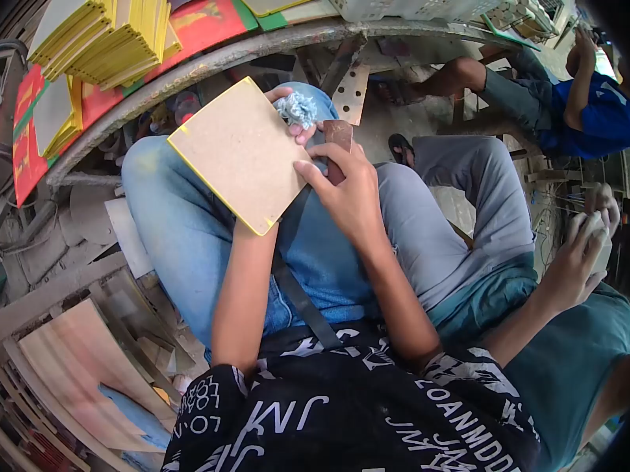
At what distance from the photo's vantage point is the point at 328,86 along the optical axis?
538mm

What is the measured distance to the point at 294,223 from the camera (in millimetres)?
345

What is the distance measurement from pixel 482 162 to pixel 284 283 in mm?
591

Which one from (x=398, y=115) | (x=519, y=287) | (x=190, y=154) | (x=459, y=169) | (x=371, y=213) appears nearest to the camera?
(x=190, y=154)

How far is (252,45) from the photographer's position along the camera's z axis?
11.13 inches

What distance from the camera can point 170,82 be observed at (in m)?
0.271

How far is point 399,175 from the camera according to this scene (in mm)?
462

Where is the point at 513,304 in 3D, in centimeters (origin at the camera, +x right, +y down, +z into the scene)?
(43.1, 14.1, 37.5)

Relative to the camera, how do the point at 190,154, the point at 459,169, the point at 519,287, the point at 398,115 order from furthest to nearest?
the point at 398,115, the point at 459,169, the point at 519,287, the point at 190,154

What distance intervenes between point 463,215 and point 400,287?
109.4 cm

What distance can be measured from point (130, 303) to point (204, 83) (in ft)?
2.115

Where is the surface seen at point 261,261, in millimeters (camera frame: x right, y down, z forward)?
(-64, 31, 284)

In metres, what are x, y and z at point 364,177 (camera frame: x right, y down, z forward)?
(0.051, -0.060, 0.240)

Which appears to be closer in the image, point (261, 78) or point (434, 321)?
point (434, 321)

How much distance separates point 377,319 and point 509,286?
1.110 ft

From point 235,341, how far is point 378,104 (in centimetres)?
100.0

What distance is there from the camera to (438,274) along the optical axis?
1.482 feet

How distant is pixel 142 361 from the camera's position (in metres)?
0.427

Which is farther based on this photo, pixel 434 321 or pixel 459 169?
pixel 459 169

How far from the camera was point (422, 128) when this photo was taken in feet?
3.209

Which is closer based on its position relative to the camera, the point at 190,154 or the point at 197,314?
the point at 190,154

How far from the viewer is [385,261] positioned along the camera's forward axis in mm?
263

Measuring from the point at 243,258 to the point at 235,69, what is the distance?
56.3 centimetres
